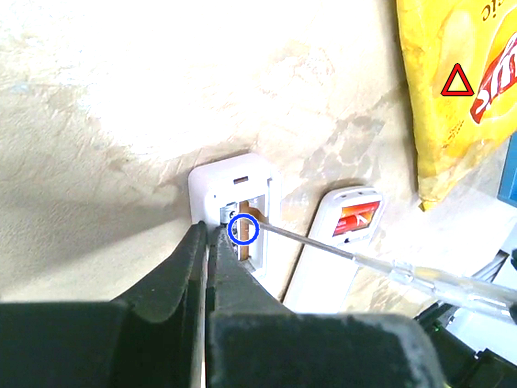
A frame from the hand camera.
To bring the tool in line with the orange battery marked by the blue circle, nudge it right.
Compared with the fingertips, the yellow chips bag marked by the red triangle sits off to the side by 14.5 centimetres to the right.
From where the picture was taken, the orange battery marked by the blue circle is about 16.0 centimetres away.
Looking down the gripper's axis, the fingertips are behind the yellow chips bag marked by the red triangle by 10.1 centimetres.
